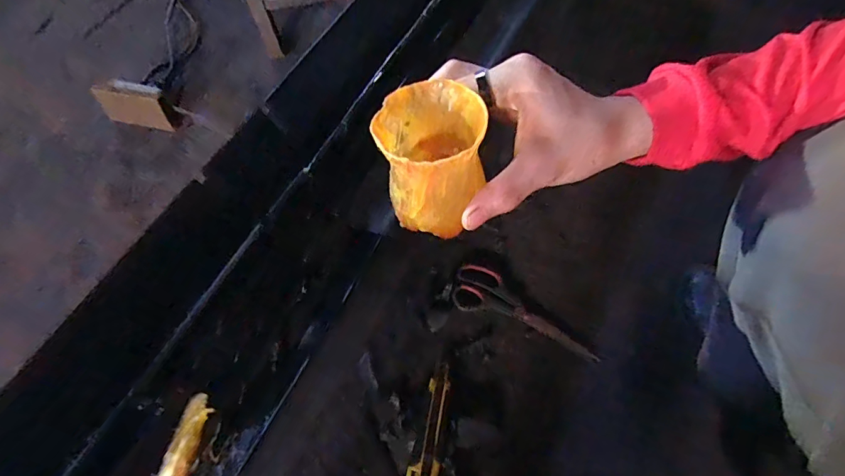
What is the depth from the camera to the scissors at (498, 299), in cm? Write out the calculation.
Edges: (452, 300), (598, 358)
Physical span parallel to the image plane ≈ 23.0 cm
Span in pixels = √((598 − 452)² + (358 − 300)²) = 157 px
Focal length ≈ 430 px
Depth = focal length × physical span / span in pixels = 430 × 23.0 / 157 = 63.0 cm
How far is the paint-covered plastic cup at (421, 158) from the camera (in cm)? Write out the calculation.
Edges: (440, 78), (441, 238)
Physical span parallel to the image plane ≈ 9.1 cm
Span in pixels = √((441 − 440)² + (238 − 78)²) = 160 px
Depth = focal length × physical span / span in pixels = 430 × 9.1 / 160 = 24.5 cm
